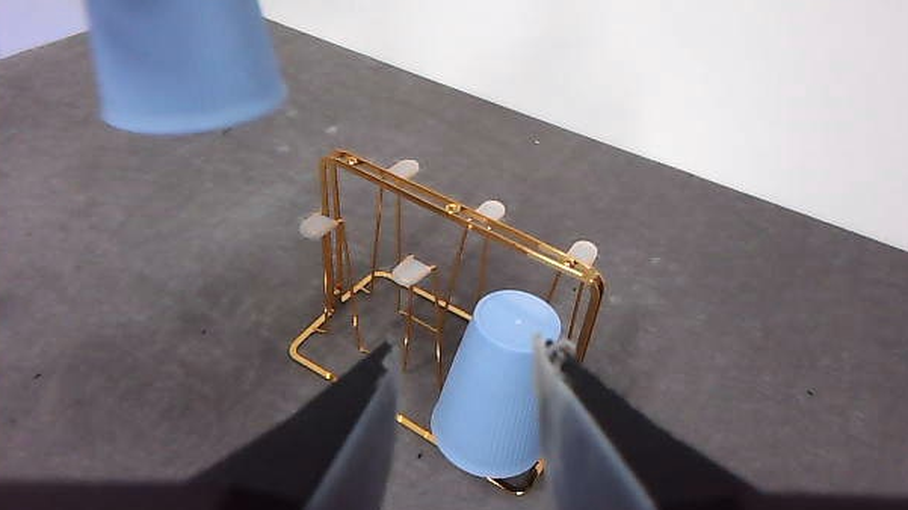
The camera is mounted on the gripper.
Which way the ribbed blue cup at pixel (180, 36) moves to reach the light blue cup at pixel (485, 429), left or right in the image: right.
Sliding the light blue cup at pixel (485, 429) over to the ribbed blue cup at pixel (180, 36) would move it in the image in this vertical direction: up.
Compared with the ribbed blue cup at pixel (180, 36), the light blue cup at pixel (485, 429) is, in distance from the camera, farther.
